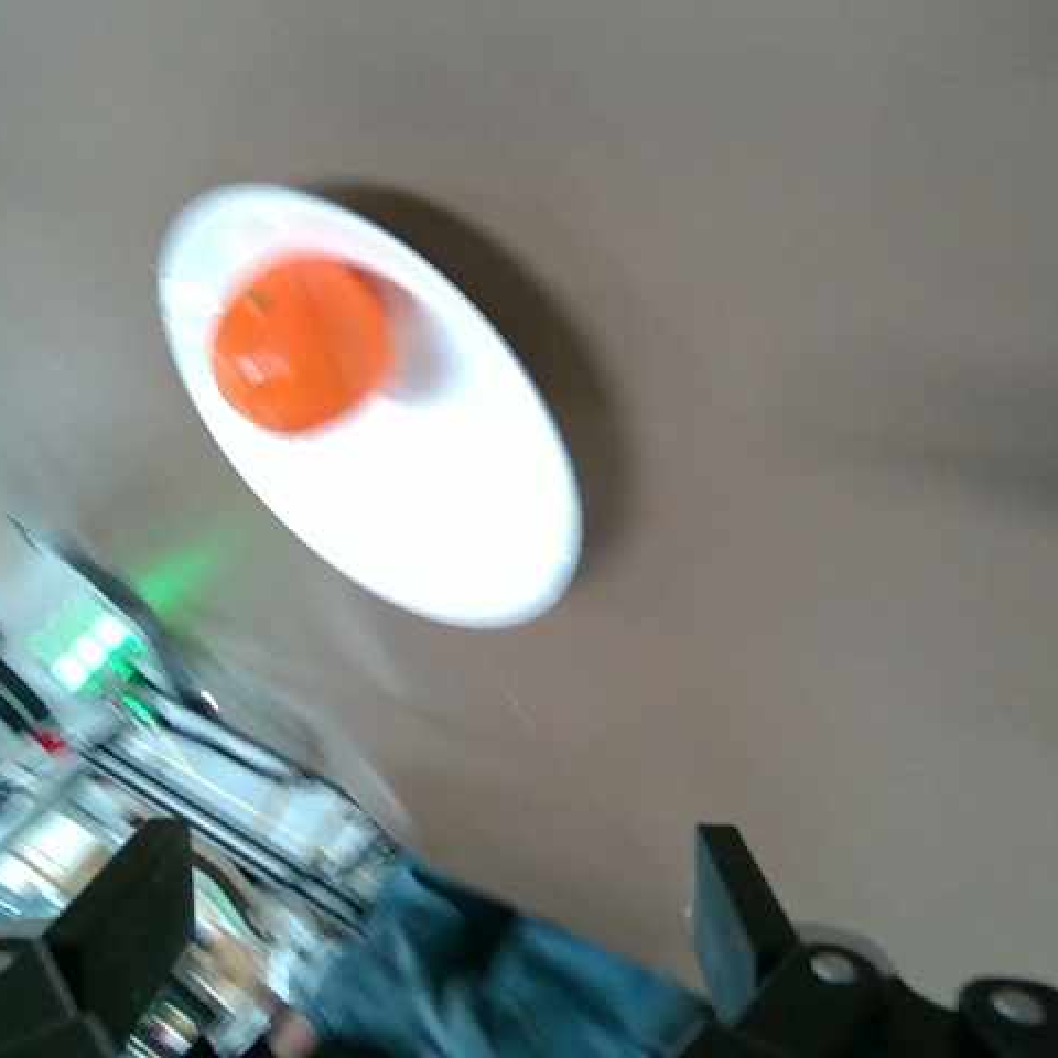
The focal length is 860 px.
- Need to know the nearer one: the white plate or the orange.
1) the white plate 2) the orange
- 2
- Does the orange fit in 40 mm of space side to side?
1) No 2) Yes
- 1
